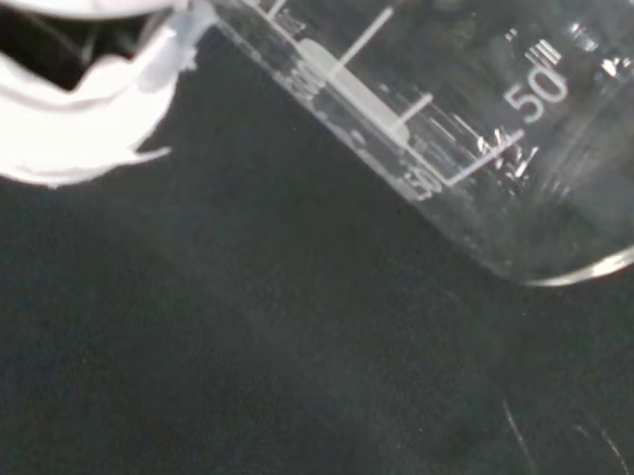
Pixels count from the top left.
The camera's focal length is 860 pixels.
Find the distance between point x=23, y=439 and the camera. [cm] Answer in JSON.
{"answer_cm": 20.4}
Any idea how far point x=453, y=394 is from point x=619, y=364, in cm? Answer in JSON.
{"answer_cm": 6.3}
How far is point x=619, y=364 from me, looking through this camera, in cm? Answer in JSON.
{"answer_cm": 28.2}
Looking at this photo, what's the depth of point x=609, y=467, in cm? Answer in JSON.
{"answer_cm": 27.3}
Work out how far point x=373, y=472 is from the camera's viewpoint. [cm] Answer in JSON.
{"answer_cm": 24.0}
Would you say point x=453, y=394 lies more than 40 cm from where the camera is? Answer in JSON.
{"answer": false}
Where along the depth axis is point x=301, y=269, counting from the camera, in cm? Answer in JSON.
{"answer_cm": 24.3}
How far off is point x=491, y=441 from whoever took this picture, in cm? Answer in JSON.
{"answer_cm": 25.7}
